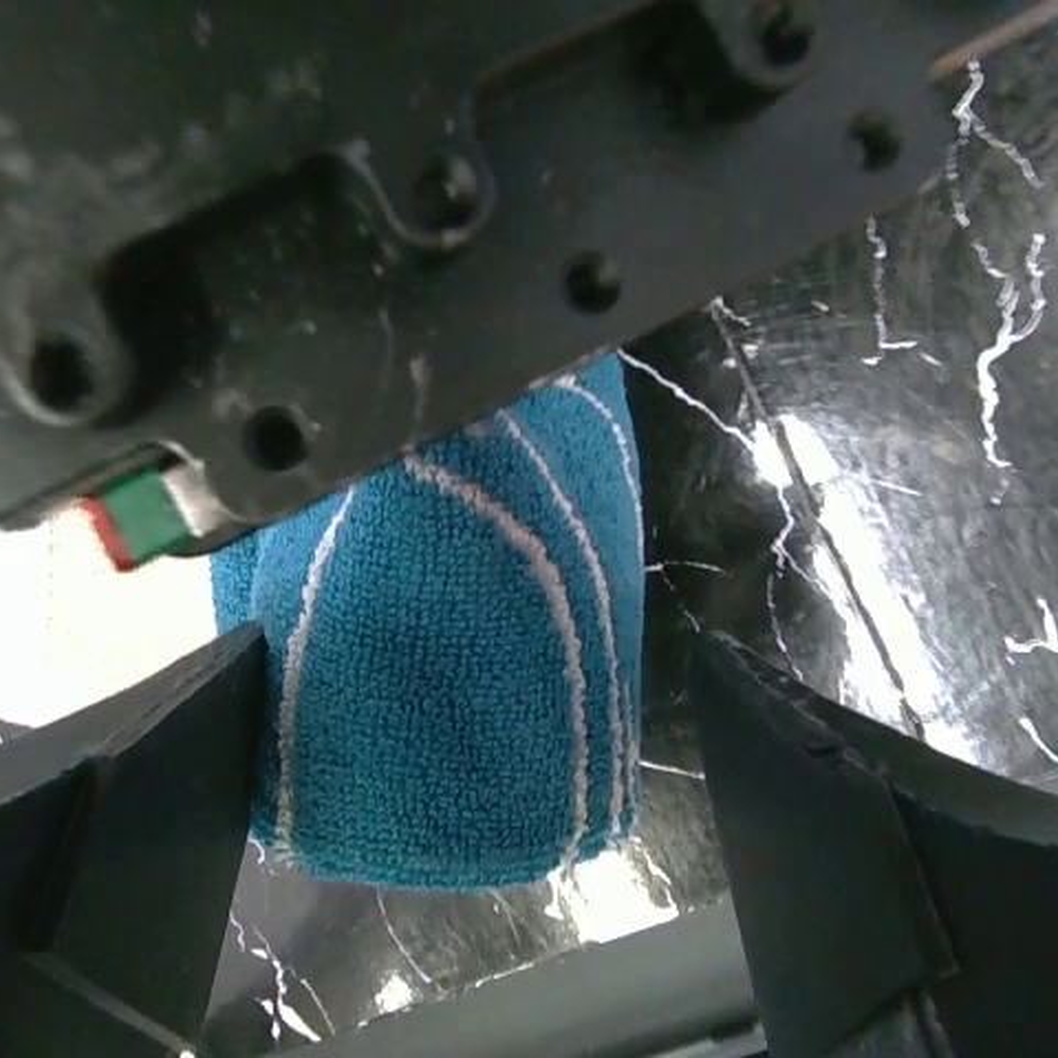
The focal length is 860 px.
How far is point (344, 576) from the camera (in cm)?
12.4
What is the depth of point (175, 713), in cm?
9.8
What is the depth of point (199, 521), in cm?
4.8
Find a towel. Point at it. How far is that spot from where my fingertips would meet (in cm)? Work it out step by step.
Where the fingertips would meet: at (486, 648), depth ≈ 14.9 cm
Towel: at (446, 607), depth ≈ 12.3 cm
Ahead = object depth - fingertip depth = 12.3 - 14.9 = -2.6 cm
Right of the fingertips ≈ -0.5 cm
Down from the fingertips ≈ -0.9 cm
Distance = sqrt(ahead^2 + right^2 + down^2) = sqrt((-2.6)^2 + (-0.5)^2 + (-0.9)^2) = 2.8 cm
